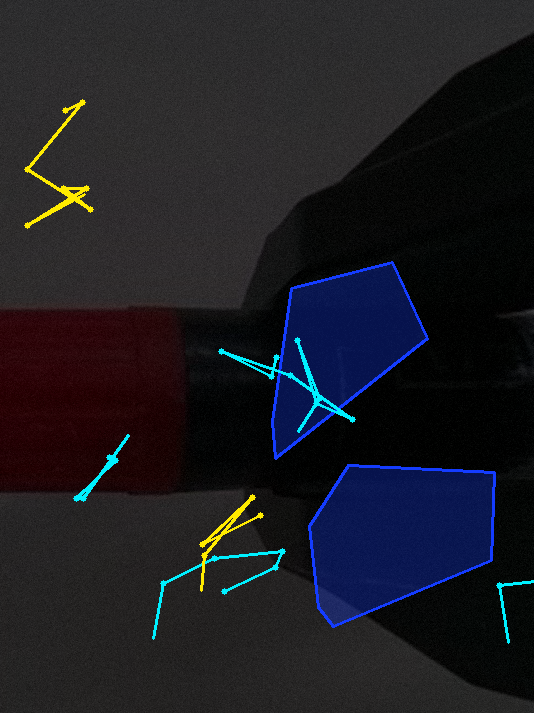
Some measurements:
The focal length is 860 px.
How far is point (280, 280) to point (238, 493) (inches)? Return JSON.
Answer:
{"estimate_in": 2.1}
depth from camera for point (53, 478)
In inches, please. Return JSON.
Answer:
{"estimate_in": 3.0}
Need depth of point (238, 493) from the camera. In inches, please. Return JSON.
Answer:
{"estimate_in": 4.9}
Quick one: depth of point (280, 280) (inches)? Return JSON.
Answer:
{"estimate_in": 3.2}
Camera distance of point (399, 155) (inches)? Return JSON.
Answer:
{"estimate_in": 2.7}
